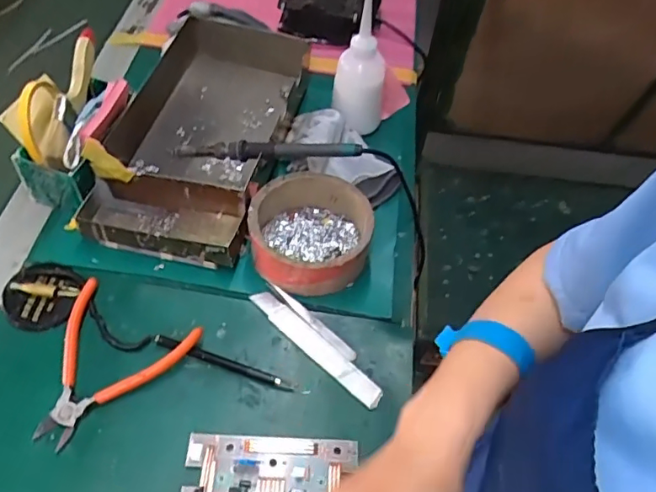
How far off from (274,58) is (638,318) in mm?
576

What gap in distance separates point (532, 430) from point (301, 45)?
0.57 m

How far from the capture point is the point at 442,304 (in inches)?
45.76

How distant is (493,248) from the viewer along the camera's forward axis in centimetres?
128.1

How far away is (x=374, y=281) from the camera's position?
1.854 feet

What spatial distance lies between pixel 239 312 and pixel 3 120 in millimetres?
291

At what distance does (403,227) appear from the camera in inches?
23.84

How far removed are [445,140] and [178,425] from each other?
1.13 meters

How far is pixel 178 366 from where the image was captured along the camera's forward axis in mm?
484

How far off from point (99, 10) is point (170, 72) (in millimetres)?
238

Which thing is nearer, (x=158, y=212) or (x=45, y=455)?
(x=45, y=455)

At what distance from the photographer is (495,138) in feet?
4.45

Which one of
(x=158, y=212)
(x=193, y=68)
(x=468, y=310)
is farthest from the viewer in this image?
(x=468, y=310)

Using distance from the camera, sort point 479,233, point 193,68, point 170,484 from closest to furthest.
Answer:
1. point 170,484
2. point 193,68
3. point 479,233

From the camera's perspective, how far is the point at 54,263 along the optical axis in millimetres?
529

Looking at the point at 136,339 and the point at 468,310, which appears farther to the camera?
the point at 468,310

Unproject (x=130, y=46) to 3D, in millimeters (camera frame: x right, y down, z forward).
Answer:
(-279, -282, 766)

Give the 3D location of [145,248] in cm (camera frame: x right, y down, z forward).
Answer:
(-18.1, 0.3, 53.5)

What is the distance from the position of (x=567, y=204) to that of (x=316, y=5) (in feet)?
3.03

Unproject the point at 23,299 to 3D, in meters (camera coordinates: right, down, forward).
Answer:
(-0.282, 0.050, 0.499)

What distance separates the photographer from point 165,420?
45.5cm

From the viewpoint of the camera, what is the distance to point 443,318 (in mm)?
1159

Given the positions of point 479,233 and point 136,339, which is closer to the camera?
point 136,339
